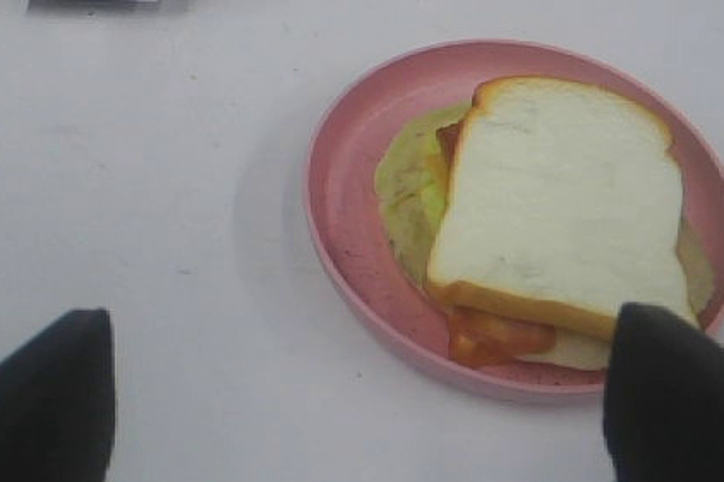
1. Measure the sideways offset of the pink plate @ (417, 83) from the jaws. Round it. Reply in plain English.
Just about 4 cm right.
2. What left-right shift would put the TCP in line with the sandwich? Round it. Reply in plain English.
Approximately 8 cm right.
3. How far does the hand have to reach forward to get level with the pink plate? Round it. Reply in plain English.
36 cm ahead.
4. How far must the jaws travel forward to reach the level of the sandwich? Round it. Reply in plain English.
25 cm from the fingertips.
